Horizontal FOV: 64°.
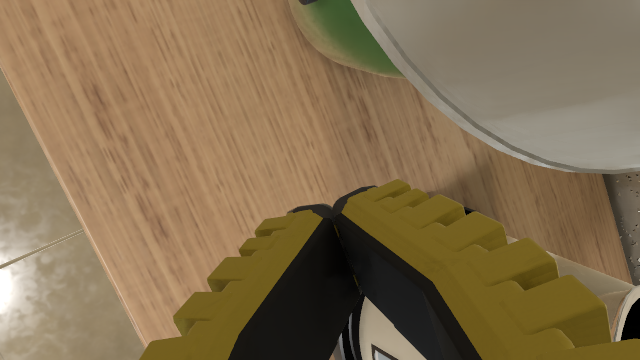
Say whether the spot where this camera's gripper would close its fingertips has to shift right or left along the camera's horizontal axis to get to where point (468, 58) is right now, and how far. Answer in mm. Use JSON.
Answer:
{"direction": "right", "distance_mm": 35}

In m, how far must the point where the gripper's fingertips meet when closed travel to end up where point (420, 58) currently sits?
0.064

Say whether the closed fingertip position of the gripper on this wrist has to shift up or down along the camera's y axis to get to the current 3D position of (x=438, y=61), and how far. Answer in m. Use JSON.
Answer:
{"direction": "up", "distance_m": 0.054}

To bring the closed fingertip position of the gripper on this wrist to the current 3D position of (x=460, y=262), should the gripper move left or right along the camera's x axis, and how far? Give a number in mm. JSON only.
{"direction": "right", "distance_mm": 18}

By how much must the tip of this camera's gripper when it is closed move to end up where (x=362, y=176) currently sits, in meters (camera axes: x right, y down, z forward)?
(0.026, -0.021, 0.271)

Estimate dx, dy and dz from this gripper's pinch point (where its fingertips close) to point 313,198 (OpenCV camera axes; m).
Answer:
(-0.012, -0.004, 0.257)

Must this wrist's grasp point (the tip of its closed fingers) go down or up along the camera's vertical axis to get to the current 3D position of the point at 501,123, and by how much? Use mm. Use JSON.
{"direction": "up", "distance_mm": 36}

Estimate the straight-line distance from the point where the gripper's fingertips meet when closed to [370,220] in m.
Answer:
0.024

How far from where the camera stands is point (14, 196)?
3.351ft

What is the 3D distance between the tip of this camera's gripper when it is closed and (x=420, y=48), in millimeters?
64

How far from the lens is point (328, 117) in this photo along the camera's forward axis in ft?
1.302

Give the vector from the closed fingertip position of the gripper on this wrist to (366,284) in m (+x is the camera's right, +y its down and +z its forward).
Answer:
(0.004, 0.008, -0.009)

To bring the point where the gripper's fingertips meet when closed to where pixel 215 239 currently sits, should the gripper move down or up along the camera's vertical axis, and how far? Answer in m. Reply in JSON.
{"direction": "down", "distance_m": 0.025}

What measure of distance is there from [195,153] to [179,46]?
7.4 centimetres

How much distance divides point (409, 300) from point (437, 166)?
0.345 meters

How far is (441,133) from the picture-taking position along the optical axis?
0.436 metres

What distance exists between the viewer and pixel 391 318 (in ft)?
0.400

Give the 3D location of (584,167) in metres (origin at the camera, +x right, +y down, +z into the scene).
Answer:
(0.098, -0.005, 0.190)

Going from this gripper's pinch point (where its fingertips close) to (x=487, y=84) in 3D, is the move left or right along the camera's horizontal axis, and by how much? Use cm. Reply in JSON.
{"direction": "right", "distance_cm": 4.2}

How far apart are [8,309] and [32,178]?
0.871 ft
